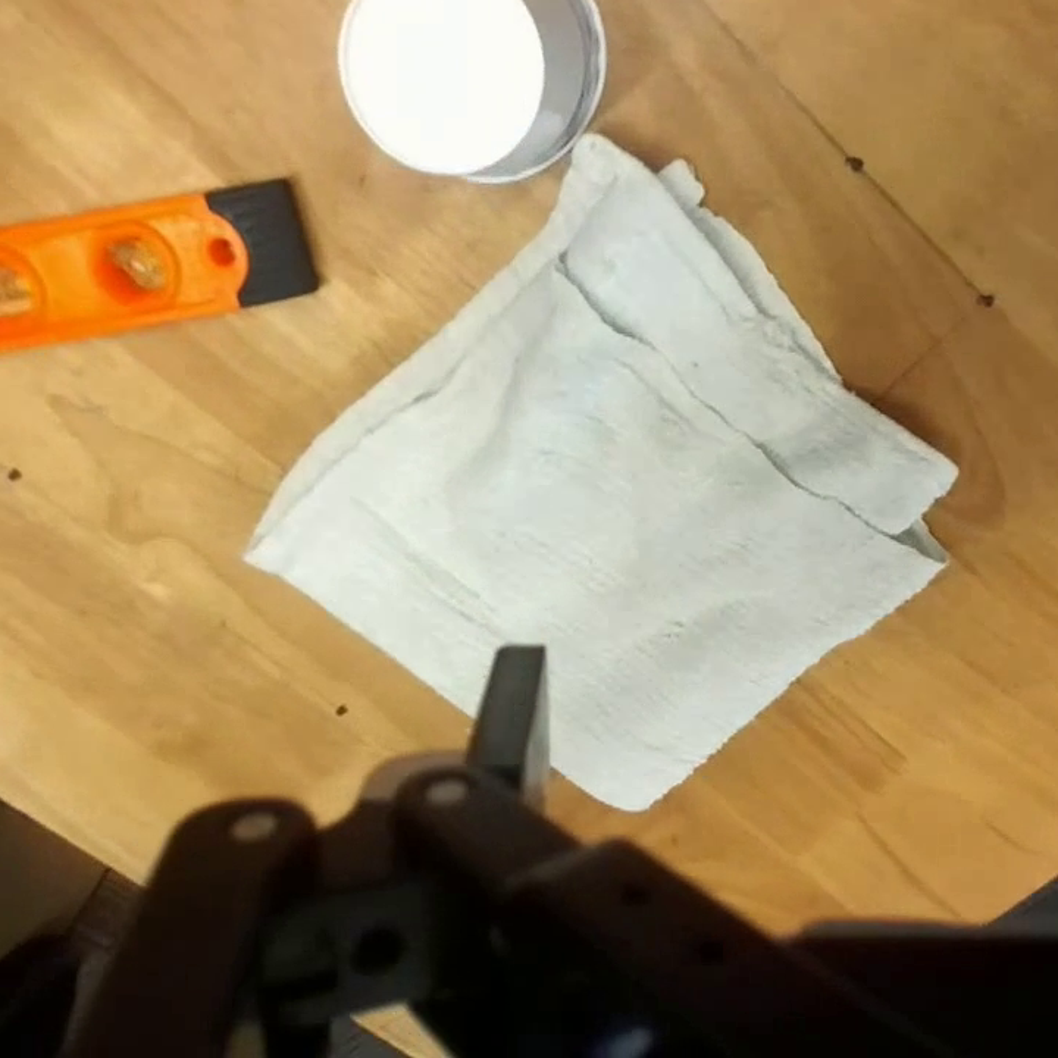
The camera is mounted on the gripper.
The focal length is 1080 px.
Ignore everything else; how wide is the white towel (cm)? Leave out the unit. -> 19
